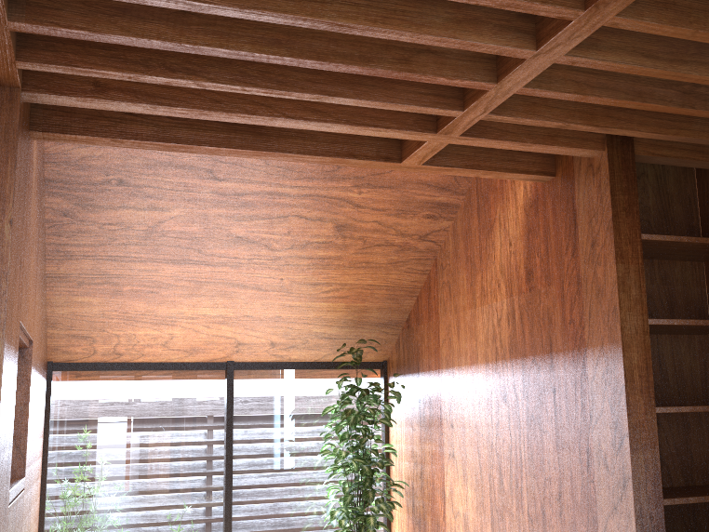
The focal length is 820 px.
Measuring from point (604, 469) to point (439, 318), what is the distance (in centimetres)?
196

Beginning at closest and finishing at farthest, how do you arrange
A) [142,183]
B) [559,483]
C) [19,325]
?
[19,325] < [559,483] < [142,183]

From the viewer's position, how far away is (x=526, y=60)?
106 inches

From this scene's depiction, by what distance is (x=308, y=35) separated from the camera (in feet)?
8.83

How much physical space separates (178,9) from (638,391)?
2.36 m

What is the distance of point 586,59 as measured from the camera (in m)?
2.68

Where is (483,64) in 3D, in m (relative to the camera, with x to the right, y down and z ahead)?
(0.45, -0.71, 2.87)

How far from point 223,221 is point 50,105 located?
5.28 ft

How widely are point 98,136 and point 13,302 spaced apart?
793 mm

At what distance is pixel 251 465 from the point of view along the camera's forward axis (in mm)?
5890

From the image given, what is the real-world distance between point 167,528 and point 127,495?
1.15ft

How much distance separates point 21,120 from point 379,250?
8.87ft

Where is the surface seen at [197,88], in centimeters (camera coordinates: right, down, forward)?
(-59, -66, 312)

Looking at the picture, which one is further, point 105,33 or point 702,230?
point 702,230

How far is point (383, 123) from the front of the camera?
3325 millimetres

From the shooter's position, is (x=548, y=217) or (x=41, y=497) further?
(x=41, y=497)

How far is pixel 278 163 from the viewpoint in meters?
4.59

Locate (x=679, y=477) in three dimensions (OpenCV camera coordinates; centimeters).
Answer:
(157, 102, 391)

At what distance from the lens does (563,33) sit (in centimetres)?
249

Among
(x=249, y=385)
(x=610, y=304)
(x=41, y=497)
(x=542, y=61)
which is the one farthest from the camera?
(x=249, y=385)

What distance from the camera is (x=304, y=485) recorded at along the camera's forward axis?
5.97 metres

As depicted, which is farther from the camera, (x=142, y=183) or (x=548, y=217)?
(x=142, y=183)

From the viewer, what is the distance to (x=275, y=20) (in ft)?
7.90
